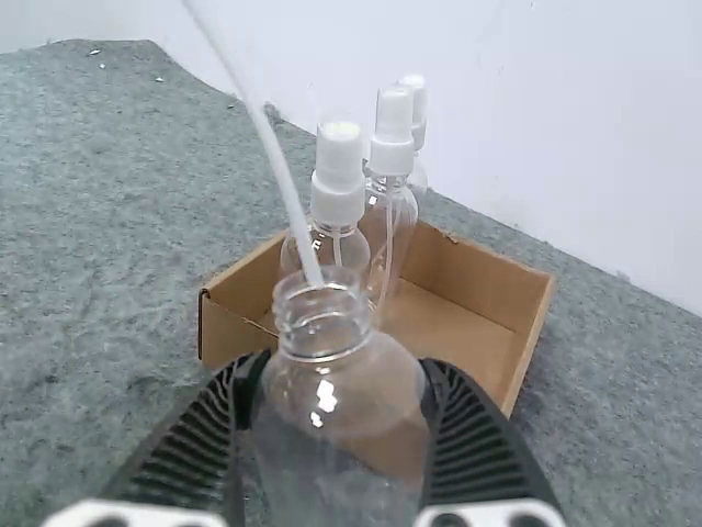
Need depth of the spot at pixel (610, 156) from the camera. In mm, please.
402 mm

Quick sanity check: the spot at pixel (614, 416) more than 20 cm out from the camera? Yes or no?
yes

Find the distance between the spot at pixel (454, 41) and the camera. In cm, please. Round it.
43 cm

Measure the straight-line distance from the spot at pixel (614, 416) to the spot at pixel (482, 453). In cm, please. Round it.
23 cm

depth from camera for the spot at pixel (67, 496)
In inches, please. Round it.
8 in

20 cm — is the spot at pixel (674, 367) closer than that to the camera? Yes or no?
no

